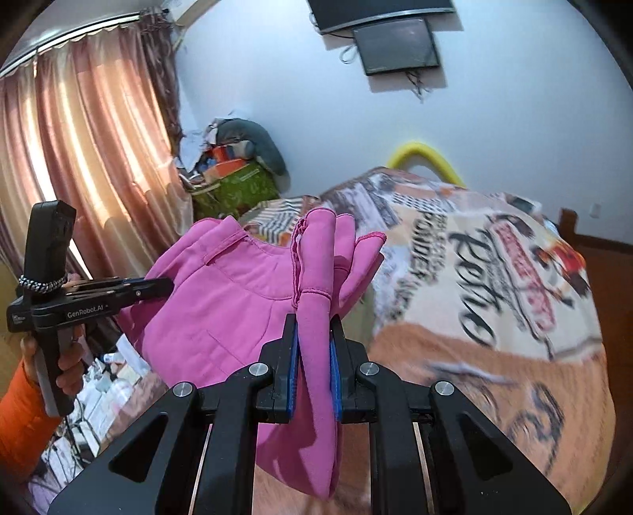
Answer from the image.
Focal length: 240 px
Tell me the distance from the viewpoint to the pink pants located at 237,309. Round it. Answer: 0.18 meters.
Is it the spot at 242,201 or the newspaper-print cover located at 494,285 that's farther from the camera? Answer: The spot at 242,201.
How far do you reckon the pink pants located at 237,309 is from the newspaper-print cover located at 494,285? Round it. Answer: 0.39 meters.
How distant is the spot at 437,246 from the spot at 353,138? Round it. Answer: 1.10 meters.
Range to the spot at 353,138? Round it. Answer: 1.30 meters.
Can you tell if the spot at 310,298 is more than 0.23 meters away from the camera? Answer: Nope.
